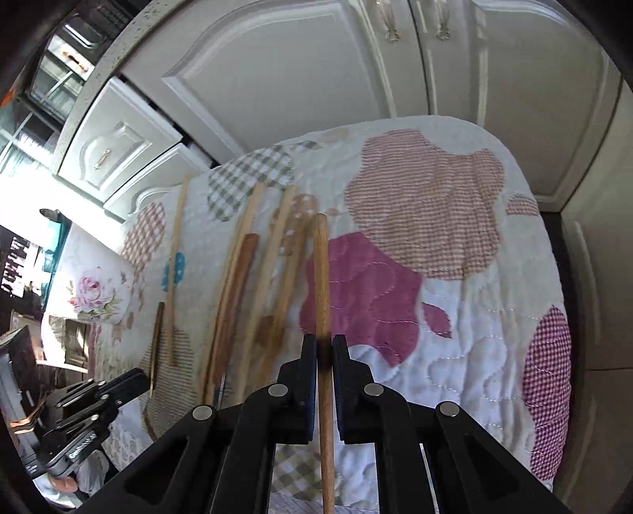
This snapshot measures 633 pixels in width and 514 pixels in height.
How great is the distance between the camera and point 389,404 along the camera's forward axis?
0.066 m

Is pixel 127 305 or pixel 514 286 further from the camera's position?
pixel 127 305

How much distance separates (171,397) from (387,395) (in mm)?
195

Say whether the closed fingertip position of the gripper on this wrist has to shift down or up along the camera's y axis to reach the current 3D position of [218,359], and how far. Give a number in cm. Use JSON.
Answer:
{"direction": "down", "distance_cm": 2.1}

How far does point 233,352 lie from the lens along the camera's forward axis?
0.159 metres

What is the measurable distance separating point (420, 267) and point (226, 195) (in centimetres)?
18.6

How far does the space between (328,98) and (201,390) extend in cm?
42.1

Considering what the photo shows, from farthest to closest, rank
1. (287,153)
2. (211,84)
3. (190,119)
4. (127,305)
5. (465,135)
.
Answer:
(190,119), (211,84), (127,305), (287,153), (465,135)

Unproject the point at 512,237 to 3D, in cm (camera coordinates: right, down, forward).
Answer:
(11.8, -2.6, 11.3)

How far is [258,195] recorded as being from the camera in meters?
0.198

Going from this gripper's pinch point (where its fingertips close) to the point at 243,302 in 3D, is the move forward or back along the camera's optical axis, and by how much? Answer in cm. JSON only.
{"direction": "forward", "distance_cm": 4.0}

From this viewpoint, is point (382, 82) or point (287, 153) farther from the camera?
point (382, 82)

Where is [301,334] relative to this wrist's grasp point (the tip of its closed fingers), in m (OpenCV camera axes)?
(-0.012, -0.003, 0.018)

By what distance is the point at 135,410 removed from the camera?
0.184 metres

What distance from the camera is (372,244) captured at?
0.149 metres

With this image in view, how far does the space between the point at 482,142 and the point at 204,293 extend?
10.23 inches

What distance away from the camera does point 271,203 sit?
0.189 meters

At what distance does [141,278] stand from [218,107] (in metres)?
0.315

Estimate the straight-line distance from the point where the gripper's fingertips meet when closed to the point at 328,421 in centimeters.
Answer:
4.0

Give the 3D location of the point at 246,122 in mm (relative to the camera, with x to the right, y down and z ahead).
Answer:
(-133, -288, 363)

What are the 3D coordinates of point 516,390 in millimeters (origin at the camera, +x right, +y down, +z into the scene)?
(105, 58, 88)

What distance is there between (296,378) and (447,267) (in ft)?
0.334

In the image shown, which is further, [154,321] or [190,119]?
[190,119]

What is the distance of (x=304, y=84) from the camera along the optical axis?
28.7cm

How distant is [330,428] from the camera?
0.352 ft

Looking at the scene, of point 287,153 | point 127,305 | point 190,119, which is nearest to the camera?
point 287,153

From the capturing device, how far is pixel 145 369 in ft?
0.629
